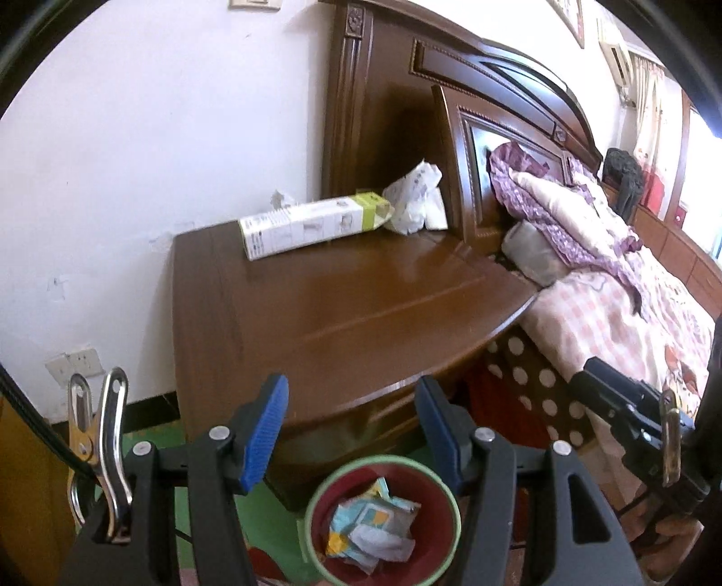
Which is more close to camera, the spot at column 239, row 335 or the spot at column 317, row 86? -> The spot at column 239, row 335
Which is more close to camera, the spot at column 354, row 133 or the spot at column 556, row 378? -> The spot at column 556, row 378
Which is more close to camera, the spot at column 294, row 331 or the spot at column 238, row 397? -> The spot at column 238, row 397
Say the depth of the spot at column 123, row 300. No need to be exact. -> 16 in
